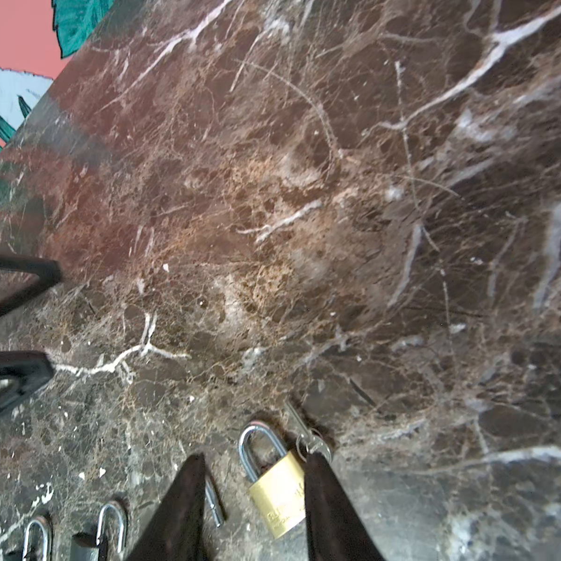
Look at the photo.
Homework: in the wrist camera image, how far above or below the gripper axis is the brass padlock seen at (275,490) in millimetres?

down: 77

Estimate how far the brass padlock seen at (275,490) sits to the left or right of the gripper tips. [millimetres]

right: 14

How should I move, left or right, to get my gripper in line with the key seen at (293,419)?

right

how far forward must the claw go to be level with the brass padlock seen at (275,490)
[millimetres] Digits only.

43

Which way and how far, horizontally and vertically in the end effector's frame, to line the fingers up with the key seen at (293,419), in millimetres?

right: 26 / down: 53

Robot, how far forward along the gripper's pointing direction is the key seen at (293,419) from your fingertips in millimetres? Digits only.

66

